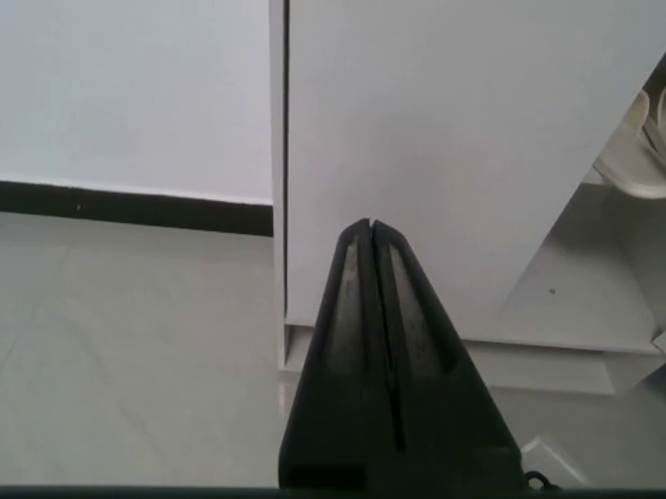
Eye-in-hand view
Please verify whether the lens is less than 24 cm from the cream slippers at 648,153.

No.

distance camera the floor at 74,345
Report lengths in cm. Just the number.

55.7

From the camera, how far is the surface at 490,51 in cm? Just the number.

25.5

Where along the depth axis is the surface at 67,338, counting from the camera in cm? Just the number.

56.1

